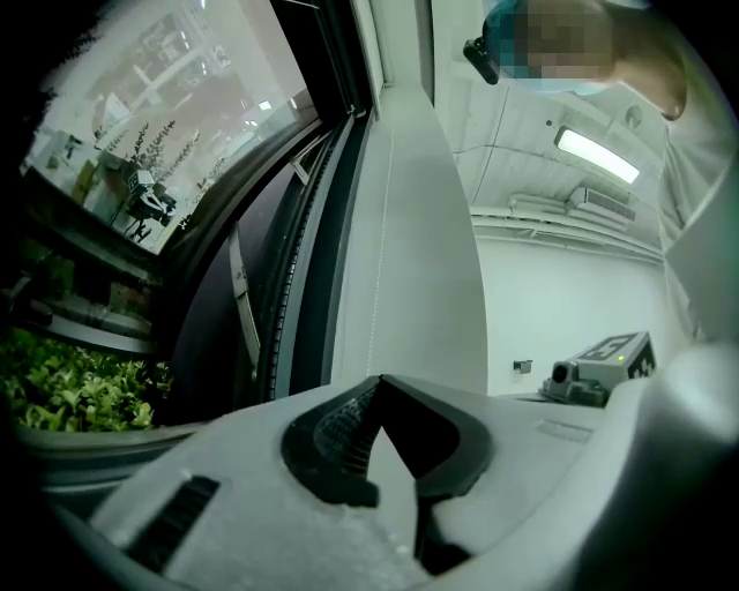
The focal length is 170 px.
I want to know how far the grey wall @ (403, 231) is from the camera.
~12 in
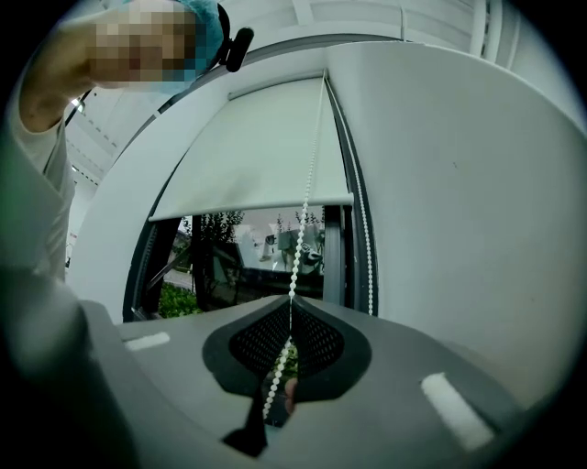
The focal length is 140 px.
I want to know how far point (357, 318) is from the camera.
~3 in
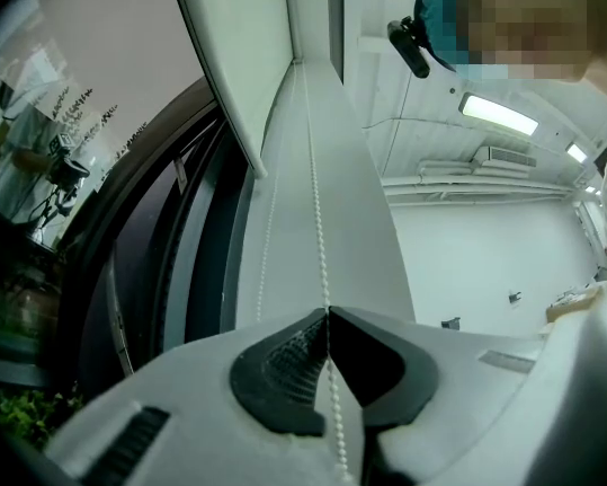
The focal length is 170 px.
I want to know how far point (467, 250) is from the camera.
~58 in
